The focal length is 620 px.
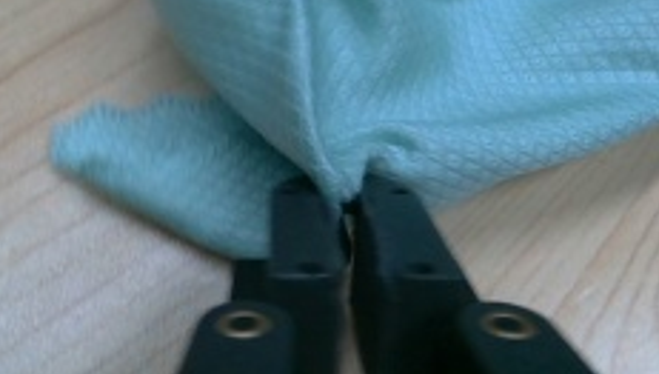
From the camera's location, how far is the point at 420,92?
0.360 ft

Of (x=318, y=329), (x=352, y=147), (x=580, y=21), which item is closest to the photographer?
(x=318, y=329)

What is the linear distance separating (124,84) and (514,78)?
7.9 cm

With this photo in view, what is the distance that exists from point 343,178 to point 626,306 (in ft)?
0.209

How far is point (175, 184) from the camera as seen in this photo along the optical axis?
100 millimetres

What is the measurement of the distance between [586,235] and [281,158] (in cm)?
6.4

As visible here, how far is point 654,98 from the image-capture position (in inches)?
4.38

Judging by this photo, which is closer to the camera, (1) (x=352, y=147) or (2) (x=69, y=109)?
(1) (x=352, y=147)

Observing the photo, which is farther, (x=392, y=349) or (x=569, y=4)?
(x=569, y=4)

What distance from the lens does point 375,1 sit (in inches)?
4.20

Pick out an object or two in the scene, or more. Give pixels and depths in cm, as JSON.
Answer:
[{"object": "cloth", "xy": [443, 7], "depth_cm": 12.4}]

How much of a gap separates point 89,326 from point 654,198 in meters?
0.115

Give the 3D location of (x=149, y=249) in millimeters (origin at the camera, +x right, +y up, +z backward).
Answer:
(-34, -12, -113)

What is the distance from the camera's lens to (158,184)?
10.1 cm

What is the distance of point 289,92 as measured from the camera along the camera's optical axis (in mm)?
95

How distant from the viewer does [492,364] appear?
6.4 centimetres

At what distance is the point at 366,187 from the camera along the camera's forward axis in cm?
9.7

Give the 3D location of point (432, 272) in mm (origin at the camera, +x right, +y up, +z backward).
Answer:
(12, -11, -78)
